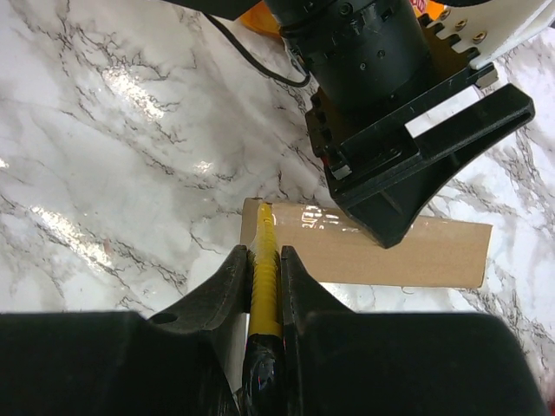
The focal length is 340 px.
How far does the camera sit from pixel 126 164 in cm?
28.6

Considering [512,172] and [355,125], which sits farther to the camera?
[512,172]

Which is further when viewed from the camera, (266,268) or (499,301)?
(499,301)

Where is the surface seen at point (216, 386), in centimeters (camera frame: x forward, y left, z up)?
(6.5, 1.2, -3.4)

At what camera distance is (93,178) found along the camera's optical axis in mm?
280

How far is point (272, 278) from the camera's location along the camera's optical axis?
11.5 cm

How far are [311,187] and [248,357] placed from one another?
252 millimetres

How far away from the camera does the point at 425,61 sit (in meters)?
0.166

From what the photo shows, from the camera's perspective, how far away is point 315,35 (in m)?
0.152

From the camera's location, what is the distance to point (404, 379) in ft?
0.100

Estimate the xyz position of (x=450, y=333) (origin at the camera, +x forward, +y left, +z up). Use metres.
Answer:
(0.033, -0.017, -0.012)

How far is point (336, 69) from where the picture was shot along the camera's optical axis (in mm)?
162

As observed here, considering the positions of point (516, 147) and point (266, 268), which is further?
point (516, 147)

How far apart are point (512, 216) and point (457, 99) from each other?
0.491 feet

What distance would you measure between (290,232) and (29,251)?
0.213m

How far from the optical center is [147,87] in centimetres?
29.0

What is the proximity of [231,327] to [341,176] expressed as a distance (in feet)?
0.389
